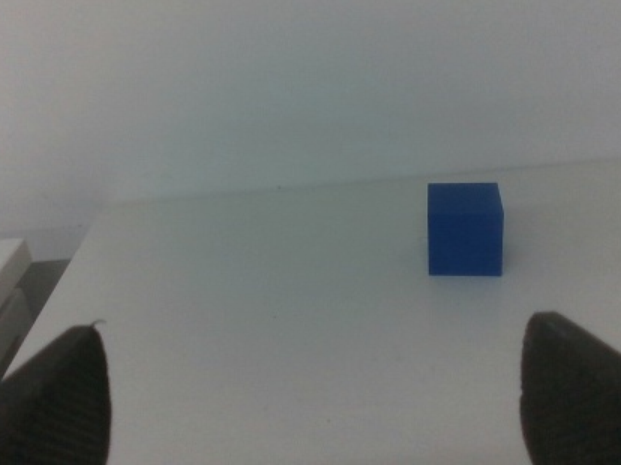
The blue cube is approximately five centimetres in width.
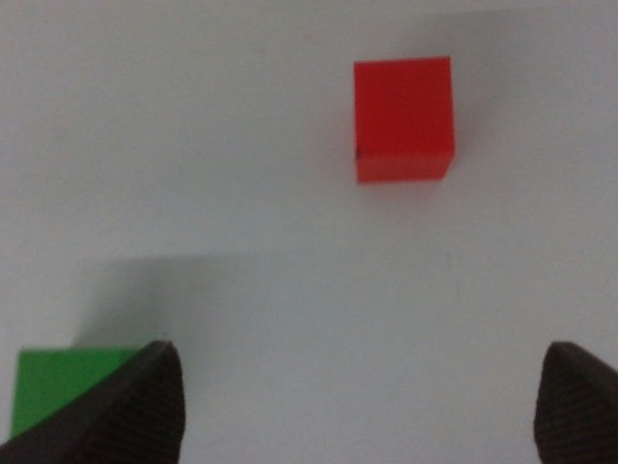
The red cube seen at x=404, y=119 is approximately five centimetres in width.
